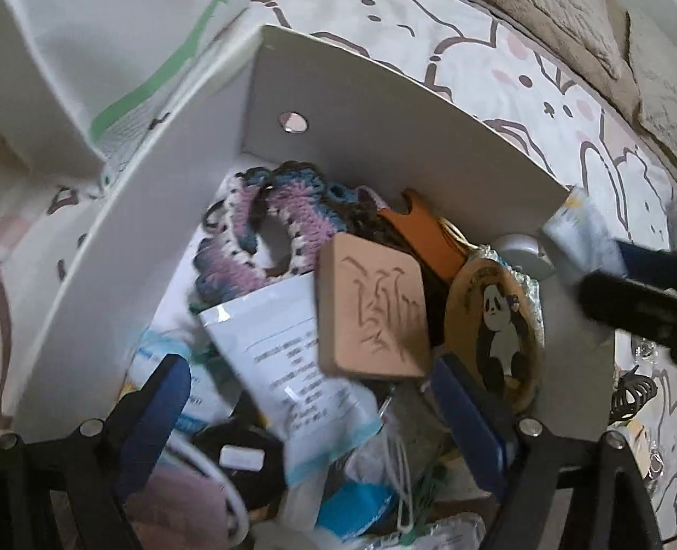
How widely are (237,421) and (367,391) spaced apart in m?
0.072

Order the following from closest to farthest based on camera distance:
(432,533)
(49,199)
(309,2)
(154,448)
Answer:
1. (154,448)
2. (432,533)
3. (49,199)
4. (309,2)

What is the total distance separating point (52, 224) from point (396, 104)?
9.23 inches

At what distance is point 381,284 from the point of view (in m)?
0.178

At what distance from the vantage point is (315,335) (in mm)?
161

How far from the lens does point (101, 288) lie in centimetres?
10.0

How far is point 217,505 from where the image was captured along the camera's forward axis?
0.115 m

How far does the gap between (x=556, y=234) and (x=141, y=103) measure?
24.0cm

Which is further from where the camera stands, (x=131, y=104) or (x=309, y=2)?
(x=309, y=2)

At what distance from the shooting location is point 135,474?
60mm

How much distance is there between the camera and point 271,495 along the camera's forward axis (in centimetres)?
13.4

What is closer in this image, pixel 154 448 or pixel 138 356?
pixel 154 448

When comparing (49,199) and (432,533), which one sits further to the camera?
(49,199)

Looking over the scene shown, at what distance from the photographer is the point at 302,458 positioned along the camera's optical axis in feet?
0.444

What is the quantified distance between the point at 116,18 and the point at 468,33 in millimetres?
478

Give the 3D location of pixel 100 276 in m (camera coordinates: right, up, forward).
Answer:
(-0.082, -0.001, 0.095)

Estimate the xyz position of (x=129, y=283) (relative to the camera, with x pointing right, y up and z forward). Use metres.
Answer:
(-0.089, -0.004, 0.125)

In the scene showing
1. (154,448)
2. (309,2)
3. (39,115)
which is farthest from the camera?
(309,2)

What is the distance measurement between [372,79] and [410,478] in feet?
0.737

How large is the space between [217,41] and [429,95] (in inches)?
8.48

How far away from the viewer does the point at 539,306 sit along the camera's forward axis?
0.704 feet

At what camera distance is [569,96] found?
0.419 meters

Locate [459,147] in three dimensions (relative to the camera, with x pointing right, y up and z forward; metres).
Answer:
(0.072, 0.074, 0.179)
